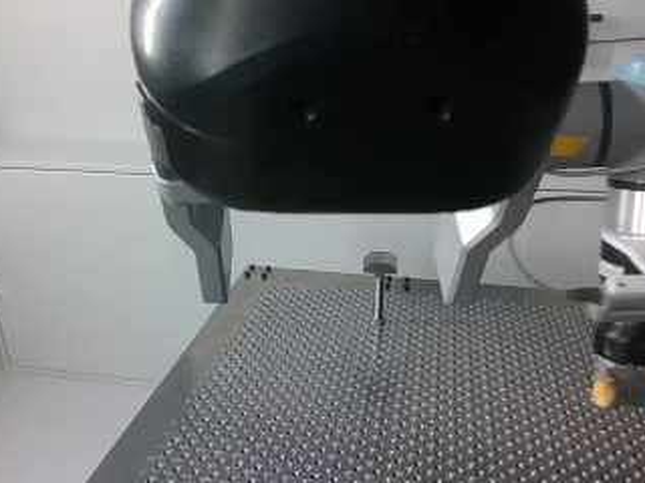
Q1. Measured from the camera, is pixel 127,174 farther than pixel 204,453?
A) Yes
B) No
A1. A)

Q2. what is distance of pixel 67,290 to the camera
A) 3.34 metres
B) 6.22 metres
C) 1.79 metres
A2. C)

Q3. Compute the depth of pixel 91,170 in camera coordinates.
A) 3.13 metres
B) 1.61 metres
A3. B)

